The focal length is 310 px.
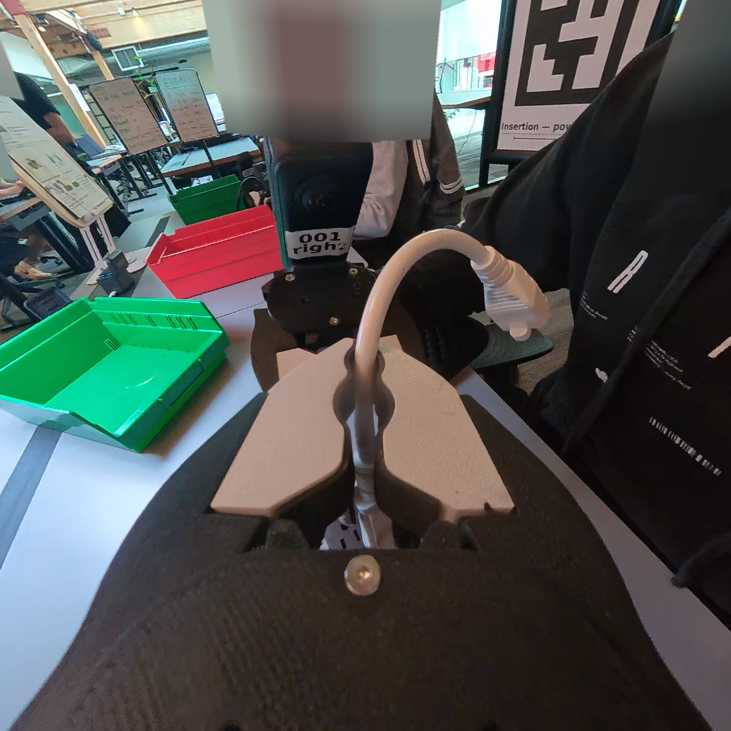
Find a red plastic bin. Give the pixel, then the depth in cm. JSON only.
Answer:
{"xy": [221, 253], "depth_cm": 66.7}

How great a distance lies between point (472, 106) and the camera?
8.646 feet

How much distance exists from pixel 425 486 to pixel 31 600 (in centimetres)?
44.1

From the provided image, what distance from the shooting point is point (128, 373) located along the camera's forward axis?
1.729 feet

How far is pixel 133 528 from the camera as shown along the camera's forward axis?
6.0cm

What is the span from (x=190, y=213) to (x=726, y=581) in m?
1.466

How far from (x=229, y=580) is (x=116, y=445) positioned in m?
0.469

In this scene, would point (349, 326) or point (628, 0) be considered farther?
point (628, 0)

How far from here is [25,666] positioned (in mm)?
252

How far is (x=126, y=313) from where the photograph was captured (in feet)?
1.739

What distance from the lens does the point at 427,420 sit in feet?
0.281

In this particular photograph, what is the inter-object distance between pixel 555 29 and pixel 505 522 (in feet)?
2.399

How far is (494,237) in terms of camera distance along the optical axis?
1.123 ft

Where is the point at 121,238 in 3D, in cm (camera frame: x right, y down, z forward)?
(-99.7, -52.0, 125.3)

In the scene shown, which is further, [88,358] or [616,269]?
[88,358]

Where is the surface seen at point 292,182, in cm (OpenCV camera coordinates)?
(-3.0, -7.7, 12.9)

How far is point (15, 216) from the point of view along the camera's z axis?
2279 mm

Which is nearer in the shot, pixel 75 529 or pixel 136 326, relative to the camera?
pixel 75 529

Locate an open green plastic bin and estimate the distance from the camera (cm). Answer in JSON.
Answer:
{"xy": [118, 367], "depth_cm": 54.6}
